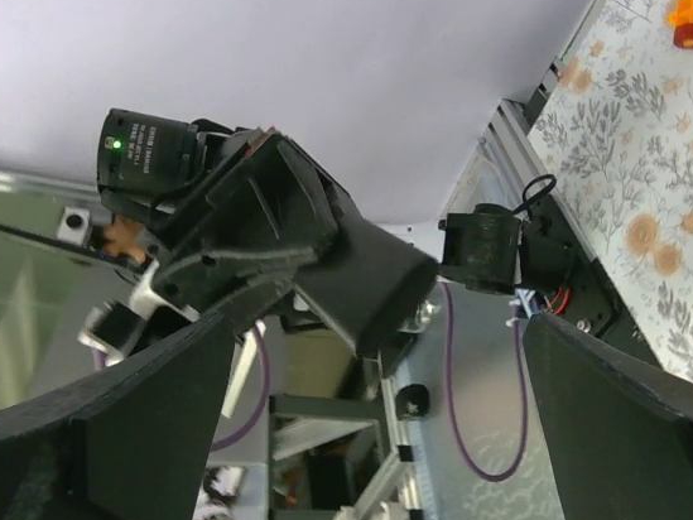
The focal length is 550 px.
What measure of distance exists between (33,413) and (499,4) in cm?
75.5

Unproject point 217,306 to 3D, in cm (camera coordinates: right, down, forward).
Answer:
(-6.5, 2.3, 28.4)

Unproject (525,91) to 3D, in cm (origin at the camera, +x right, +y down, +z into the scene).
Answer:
(26.7, -25.1, 79.0)

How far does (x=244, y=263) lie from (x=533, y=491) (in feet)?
1.65

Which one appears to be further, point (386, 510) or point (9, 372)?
point (9, 372)

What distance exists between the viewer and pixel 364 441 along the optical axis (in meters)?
2.93

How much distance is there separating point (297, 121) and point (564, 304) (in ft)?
1.51

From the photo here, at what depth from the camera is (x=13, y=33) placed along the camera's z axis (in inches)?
27.24

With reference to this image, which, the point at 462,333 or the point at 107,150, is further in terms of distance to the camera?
the point at 462,333

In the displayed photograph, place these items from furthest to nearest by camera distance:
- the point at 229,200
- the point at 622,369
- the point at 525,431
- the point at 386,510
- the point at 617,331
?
the point at 386,510 > the point at 525,431 > the point at 617,331 > the point at 229,200 > the point at 622,369

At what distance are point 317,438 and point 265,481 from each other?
0.48 m

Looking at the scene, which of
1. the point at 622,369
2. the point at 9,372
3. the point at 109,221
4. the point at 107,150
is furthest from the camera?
the point at 9,372

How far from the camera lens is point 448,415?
2.674 ft

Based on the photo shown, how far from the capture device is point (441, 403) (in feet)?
2.78

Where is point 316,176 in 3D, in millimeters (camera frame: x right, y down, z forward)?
(-13, -38, 249)

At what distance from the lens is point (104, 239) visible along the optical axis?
85.7cm

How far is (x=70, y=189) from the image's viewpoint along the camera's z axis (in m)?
0.84

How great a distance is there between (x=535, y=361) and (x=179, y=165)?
26.3 centimetres

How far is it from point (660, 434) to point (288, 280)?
18.2cm

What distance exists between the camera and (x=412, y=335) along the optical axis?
97.6 centimetres

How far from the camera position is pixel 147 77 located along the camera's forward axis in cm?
74.4

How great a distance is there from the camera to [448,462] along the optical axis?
0.79 metres

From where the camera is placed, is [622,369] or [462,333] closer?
[622,369]
